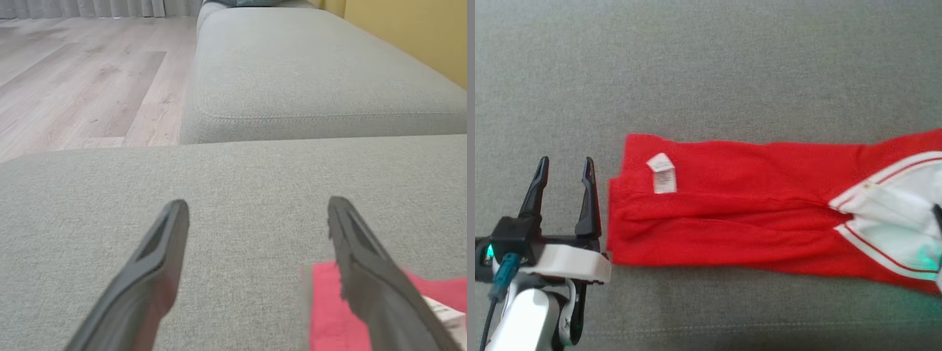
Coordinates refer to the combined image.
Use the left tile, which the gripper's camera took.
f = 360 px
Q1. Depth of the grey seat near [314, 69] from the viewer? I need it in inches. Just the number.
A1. 27

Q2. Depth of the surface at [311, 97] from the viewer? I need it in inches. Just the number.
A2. 24

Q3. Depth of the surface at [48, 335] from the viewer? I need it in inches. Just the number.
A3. 8

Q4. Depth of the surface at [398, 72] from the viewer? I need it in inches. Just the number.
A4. 27

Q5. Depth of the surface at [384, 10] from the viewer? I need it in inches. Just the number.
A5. 44

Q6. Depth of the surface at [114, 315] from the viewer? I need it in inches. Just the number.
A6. 3

